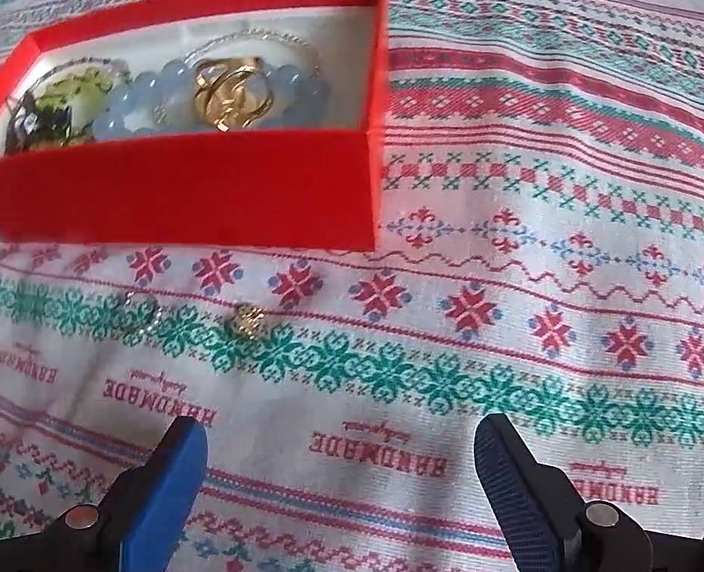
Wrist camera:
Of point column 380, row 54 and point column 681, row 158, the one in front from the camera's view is point column 380, row 54.
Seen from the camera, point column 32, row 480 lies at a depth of 12.4 centimeters.
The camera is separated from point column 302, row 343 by 14.5 centimeters.
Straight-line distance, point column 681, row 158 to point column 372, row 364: 16.5 centimeters.
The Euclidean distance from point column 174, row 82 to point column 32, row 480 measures 15.2 centimeters.
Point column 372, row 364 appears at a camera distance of 14.1 centimeters.
